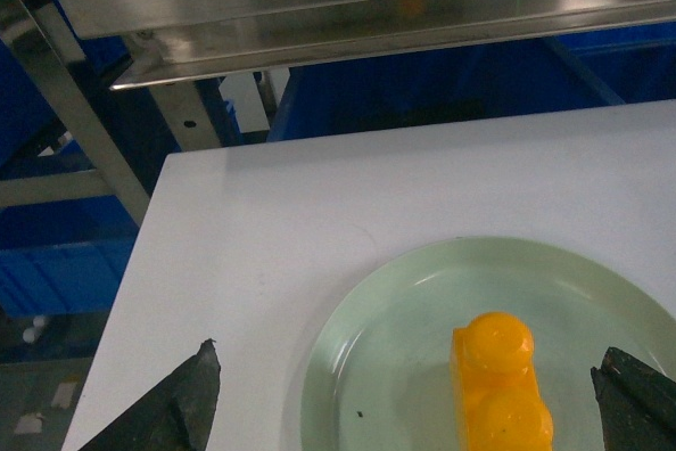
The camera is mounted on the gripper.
Query: How far forward until the jaws are level with the plate located at (363, 418), in mm? Tell me briefly.
Result: Still 77 millimeters.
Query: Relative to the gripper's current aim, how far over and up or down is the plate located at (363, 418), in mm? Tell me briefly.
Result: Jog 7 millimeters to the left and 102 millimeters down.
